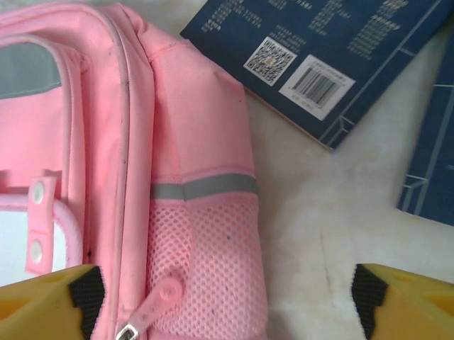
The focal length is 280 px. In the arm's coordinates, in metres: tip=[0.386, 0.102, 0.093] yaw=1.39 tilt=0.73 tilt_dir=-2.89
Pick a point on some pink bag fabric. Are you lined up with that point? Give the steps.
Pink bag fabric: pixel (115, 110)
Where the gripper would land, going straight down: (259, 264)
Offset right in the image ≈ -0.074 m
Offset up in the image ≈ 0.081 m
Image right, in the arm's axes = (cos(yaw), sin(yaw)) = (cos(1.39), sin(1.39)) = (0.180, 0.984)
Image up, in the arm's axes = (-sin(yaw), cos(yaw)) = (-0.984, 0.180)
Move = offset right · image right + offset up · image up = -0.074 · (0.180, 0.984) + 0.081 · (-0.984, 0.180) = (-0.093, -0.058) m
Goal = tip + move = (0.386, 0.102) + (-0.093, -0.058) = (0.293, 0.044) m
Distance to move = √((-0.093)² + (-0.058)²) = 0.110 m
Lined up (within 0.02 m)? 0.110 ≥ 0.02, so no
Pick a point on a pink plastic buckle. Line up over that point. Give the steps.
Pink plastic buckle: pixel (41, 191)
Where the gripper would land, going straight down: (259, 264)
Offset right in the image ≈ -0.112 m
Offset up in the image ≈ 0.036 m
Image right, in the arm's axes = (cos(yaw), sin(yaw)) = (cos(1.39), sin(1.39)) = (0.180, 0.984)
Image up, in the arm's axes = (-sin(yaw), cos(yaw)) = (-0.984, 0.180)
Move = offset right · image right + offset up · image up = -0.112 · (0.180, 0.984) + 0.036 · (-0.984, 0.180) = (-0.056, -0.104) m
Goal = tip + move = (0.386, 0.102) + (-0.056, -0.104) = (0.330, -0.002) m
Distance to move = √((-0.056)² + (-0.104)²) = 0.118 m
Already lined up (within 0.02 m)? 0.118 ≥ 0.02, so no
